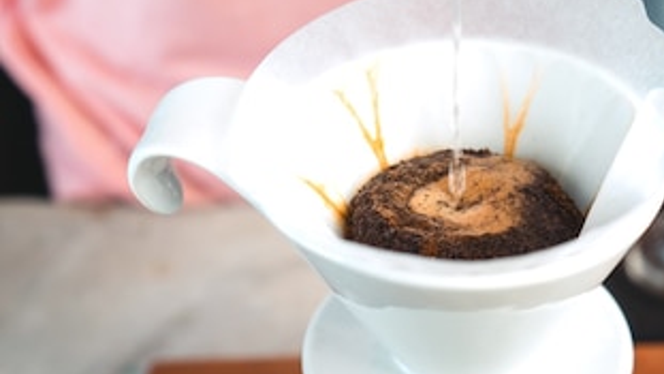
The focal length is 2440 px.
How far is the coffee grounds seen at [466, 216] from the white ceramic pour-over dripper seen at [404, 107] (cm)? 4.2 cm
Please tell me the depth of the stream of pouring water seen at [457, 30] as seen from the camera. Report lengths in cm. 68.8 cm
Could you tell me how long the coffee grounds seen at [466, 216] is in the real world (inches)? 2.5 in
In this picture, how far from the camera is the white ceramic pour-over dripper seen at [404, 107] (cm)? 70.4 cm
